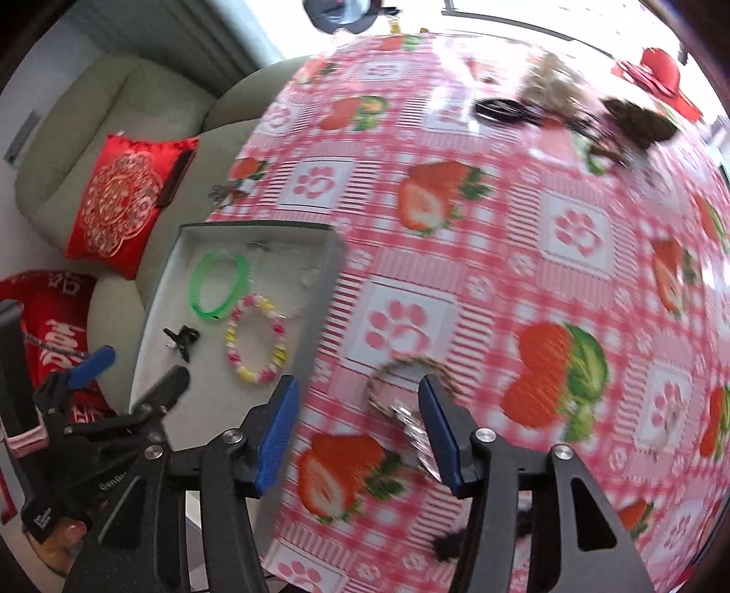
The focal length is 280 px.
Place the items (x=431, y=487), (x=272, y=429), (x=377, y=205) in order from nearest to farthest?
(x=272, y=429), (x=431, y=487), (x=377, y=205)

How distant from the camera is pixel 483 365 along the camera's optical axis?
177mm

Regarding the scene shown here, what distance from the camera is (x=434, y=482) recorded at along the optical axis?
0.542 ft

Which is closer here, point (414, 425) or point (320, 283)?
point (414, 425)

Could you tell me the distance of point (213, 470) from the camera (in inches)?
2.40

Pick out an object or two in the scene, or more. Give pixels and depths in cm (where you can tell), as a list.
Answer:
- woven brown bracelet (411, 374)
- strawberry-and-paw cloth (502, 228): 19.6 cm

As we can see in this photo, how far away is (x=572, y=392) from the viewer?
150mm

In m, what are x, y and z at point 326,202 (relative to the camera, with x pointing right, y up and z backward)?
(-0.030, 0.104, -0.255)

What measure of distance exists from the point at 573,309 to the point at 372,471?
0.191 metres

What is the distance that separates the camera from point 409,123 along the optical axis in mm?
254

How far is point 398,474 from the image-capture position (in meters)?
0.174

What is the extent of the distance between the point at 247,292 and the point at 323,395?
0.117 metres

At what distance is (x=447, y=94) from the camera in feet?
0.833

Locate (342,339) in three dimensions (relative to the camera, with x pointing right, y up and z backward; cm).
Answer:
(-1.2, -2.2, -21.3)

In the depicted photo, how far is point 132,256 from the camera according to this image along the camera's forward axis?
1.757ft

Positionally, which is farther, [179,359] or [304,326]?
[179,359]

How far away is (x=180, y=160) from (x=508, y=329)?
79.3cm
